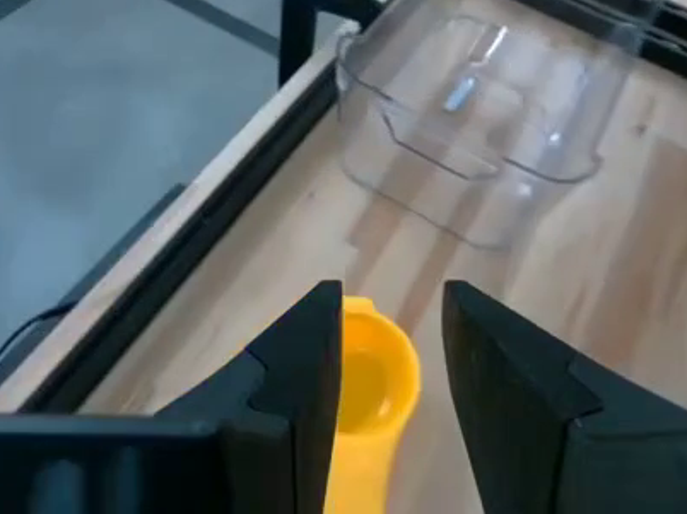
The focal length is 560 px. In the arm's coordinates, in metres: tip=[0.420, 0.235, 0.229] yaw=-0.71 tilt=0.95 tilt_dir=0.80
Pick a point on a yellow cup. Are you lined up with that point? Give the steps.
Yellow cup: at (381, 366)
Spot straight below the gripper: (333, 485)
Gap right in the picture ~ 0.025 m
Gap up in the picture ~ 0.060 m
Picture right, in the arm's axes = (cos(yaw), sin(yaw)) = (cos(-0.71), sin(-0.71)) = (0.758, -0.652)
Picture up, in the arm's axes = (-sin(yaw), cos(yaw)) = (0.652, 0.758)
Move = gap right * picture right + gap up * picture up = 0.025 * (0.758, -0.652) + 0.060 * (0.652, 0.758) = (0.058, 0.029) m
Goal = tip + move = (0.420, 0.235) + (0.058, 0.029) = (0.478, 0.264) m
Length of the move = sqrt(0.058**2 + 0.029**2) = 0.065 m
Lined up (within 0.02 m)? 0.065 >= 0.02, so no
